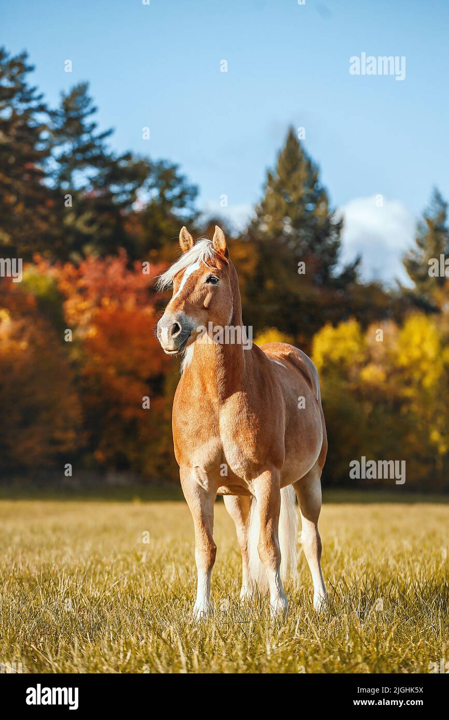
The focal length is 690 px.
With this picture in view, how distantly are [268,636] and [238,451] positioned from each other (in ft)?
3.73

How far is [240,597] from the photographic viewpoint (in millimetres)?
5184

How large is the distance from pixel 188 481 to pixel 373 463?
965 inches

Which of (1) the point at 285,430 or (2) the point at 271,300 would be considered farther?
(2) the point at 271,300

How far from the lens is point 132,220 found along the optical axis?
3562 cm

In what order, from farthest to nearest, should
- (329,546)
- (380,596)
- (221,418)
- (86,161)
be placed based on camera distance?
(86,161) → (329,546) → (380,596) → (221,418)

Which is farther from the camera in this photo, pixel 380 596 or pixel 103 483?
pixel 103 483

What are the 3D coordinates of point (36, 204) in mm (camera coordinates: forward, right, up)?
(31000, -8474, 7025)

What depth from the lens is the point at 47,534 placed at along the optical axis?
38.1 ft

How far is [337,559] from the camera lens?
307 inches

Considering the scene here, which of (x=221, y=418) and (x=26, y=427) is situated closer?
(x=221, y=418)

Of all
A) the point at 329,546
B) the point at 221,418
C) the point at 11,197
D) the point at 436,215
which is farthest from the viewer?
the point at 436,215

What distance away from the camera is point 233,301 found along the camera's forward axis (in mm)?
4664

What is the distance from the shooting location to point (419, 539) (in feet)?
36.2

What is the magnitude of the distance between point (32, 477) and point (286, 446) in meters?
25.2

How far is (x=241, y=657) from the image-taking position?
3.71 m

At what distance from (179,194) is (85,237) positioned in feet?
25.5

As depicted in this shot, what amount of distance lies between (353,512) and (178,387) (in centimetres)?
1457

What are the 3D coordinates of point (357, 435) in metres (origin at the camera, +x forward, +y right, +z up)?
(29.16, 5.64, -3.22)

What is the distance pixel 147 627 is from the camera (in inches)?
174

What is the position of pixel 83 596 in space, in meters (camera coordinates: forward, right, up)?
(5.39, -1.10, -1.86)

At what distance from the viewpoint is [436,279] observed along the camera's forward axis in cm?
4603

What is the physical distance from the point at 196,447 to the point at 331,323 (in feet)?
104
